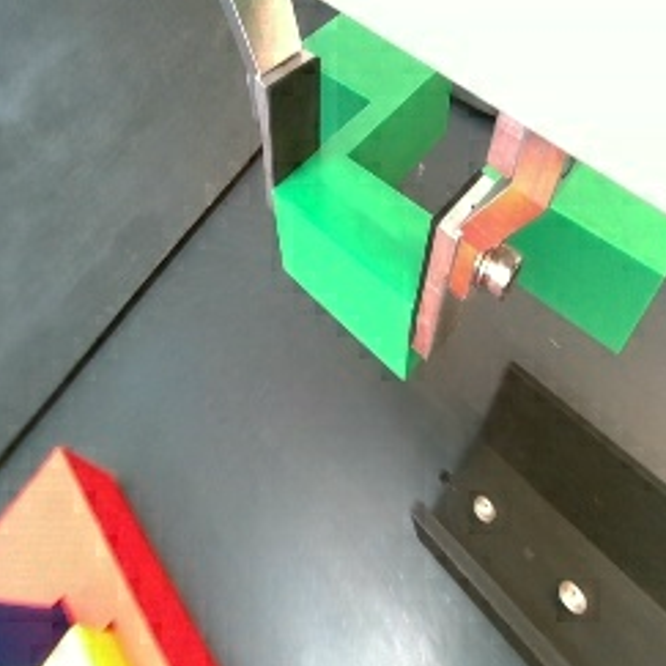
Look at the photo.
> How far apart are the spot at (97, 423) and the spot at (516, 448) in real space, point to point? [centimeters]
30.4 cm
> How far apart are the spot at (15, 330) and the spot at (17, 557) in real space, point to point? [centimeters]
15.1 cm
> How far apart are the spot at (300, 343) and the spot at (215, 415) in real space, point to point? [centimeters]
7.3 cm
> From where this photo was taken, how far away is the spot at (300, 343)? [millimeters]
317 mm
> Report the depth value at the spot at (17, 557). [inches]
9.6 in
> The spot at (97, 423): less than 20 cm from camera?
No
